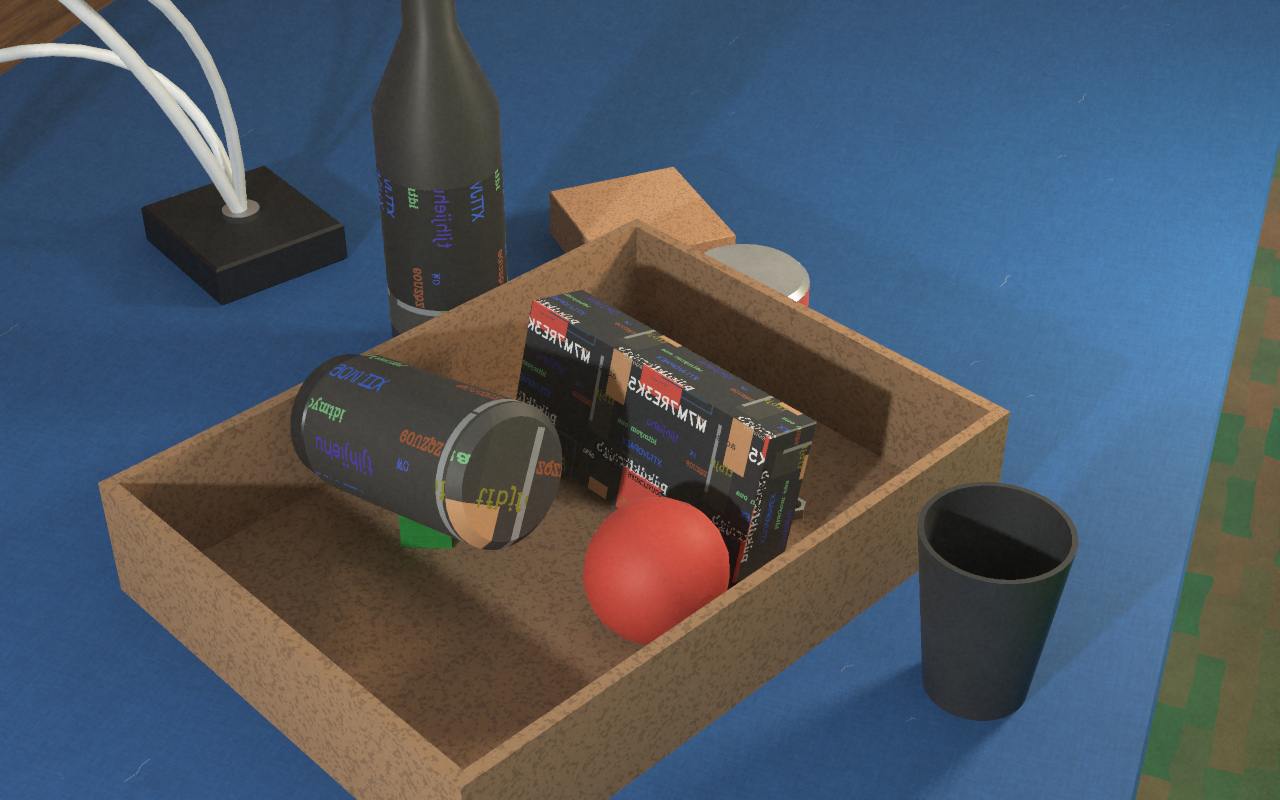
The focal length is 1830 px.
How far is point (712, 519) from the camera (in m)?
1.003
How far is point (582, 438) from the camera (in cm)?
106.4
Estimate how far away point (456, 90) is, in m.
1.055
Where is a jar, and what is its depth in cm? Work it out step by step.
Pixel: (428, 448)
Edge pixels: (402, 515), (448, 378)
Span in the image = sqrt((448 - 402)^2 + (515 - 378)^2) = 145 px
Actual span: about 7.5 cm
Depth = focal length * actual span / span in the image = 1830 * 7.5 / 145 = 94.7 cm
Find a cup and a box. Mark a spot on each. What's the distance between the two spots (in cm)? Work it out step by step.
Cup: pixel (984, 615), depth: about 88.2 cm
Box: pixel (665, 424), depth: about 101.4 cm
Gap in the image plane: about 17.7 cm
Depth gap = 101.4 - 88.2 = 13.2 cm
Distance = sqrt(gap in the image plane^2 + depth gap^2) = sqrt(17.7^2 + 13.2^2) = 22.1 cm
